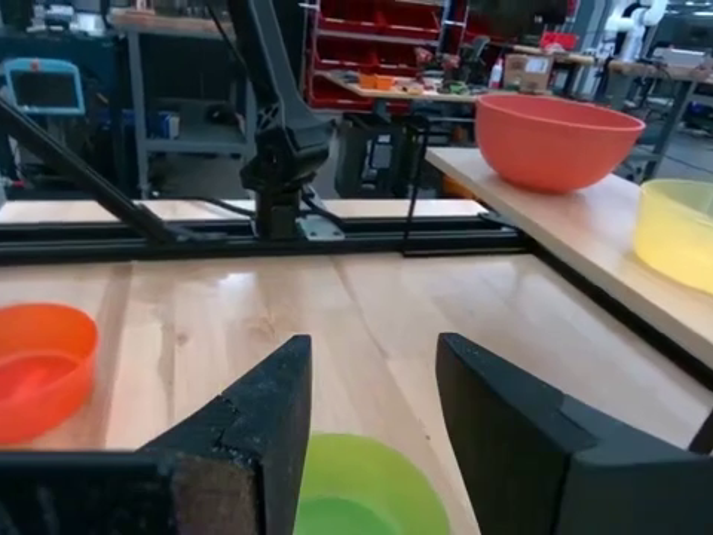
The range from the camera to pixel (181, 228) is 57 cm.
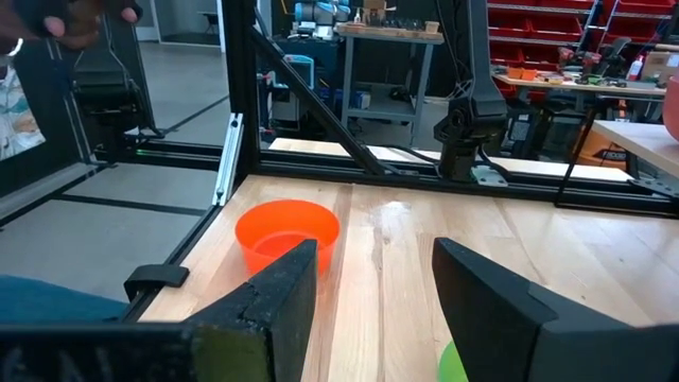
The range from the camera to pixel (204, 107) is 344 cm.
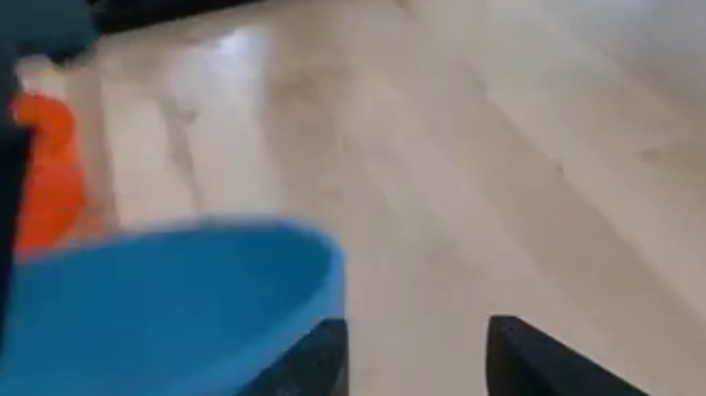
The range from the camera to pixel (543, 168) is 37 cm.
